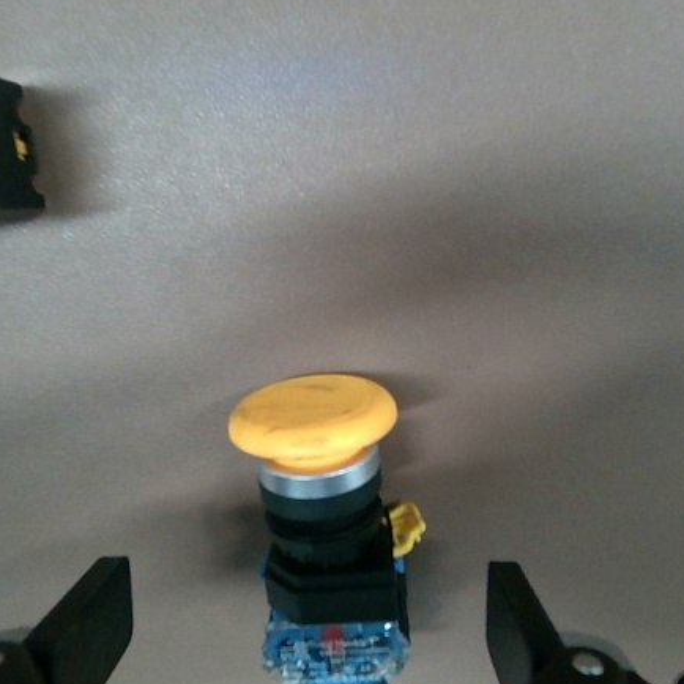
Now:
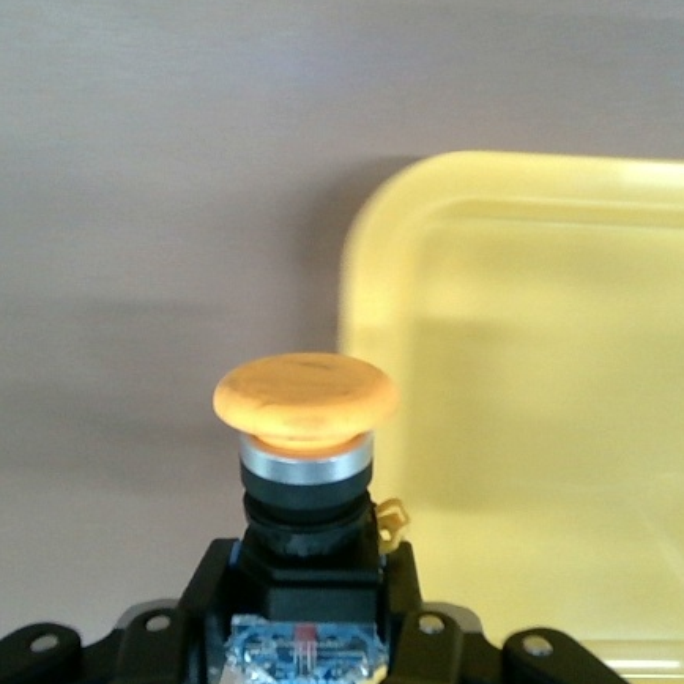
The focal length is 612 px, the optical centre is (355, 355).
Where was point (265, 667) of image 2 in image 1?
moved
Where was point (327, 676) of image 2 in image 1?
moved
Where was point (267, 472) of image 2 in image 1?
moved
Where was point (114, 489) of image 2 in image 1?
out of view
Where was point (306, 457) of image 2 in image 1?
moved
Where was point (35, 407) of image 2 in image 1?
[643, 314]
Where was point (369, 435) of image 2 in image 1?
moved
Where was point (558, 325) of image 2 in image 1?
out of view
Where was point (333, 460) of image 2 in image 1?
moved
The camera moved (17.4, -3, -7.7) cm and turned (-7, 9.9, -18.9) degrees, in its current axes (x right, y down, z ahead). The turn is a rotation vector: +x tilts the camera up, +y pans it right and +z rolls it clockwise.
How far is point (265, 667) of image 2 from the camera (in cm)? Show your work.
Match in image 1: it moved, so can't triangulate
Depth by eye ≈ 13.4 cm
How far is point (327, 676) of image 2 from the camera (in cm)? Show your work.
Match in image 1: it moved, so can't triangulate
Depth by eye ≈ 13.5 cm
